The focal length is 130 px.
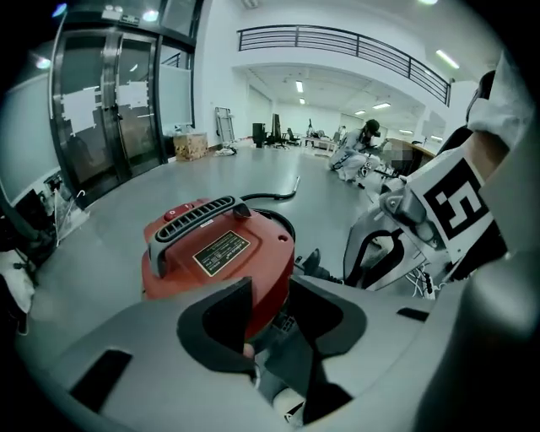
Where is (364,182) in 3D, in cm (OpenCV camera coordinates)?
(150.7, -55.0, 176.5)

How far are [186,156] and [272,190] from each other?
6.027ft

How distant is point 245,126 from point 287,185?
3.52 meters

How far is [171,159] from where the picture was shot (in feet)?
6.27

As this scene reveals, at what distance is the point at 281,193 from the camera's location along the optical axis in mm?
1182

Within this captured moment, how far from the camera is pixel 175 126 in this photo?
1.77 m

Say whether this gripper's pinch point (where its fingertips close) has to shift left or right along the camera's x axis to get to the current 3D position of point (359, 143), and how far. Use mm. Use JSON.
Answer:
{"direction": "right", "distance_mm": 1130}

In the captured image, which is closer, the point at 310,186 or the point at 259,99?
the point at 310,186

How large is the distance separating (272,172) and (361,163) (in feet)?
3.74

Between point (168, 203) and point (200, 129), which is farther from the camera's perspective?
point (200, 129)

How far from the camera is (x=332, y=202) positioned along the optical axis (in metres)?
1.14

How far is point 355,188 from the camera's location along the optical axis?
149.9 centimetres

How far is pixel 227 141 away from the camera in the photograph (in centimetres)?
273.2

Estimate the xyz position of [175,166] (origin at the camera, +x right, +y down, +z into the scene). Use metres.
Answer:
(-1.531, -0.808, 1.706)

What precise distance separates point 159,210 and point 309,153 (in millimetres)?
3495

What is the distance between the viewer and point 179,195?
1031mm

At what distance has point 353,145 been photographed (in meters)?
1.34

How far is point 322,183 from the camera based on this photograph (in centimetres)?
150.5

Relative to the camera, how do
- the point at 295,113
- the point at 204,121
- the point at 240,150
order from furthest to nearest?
the point at 295,113
the point at 240,150
the point at 204,121

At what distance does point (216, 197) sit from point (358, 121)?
765.1cm

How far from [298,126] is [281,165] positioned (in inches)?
207.79

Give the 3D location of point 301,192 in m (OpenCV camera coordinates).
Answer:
(0.308, -0.239, 1.247)

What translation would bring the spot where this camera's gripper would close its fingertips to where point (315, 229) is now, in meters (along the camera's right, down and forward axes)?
(0.290, 0.037, 0.721)

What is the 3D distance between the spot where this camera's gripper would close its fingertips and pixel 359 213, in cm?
122.7

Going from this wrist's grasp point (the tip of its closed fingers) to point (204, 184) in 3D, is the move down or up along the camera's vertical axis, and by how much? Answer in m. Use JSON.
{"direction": "up", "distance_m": 0.391}

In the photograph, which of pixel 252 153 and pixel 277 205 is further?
pixel 252 153

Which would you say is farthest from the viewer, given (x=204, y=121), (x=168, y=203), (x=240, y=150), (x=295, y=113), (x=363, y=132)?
(x=295, y=113)
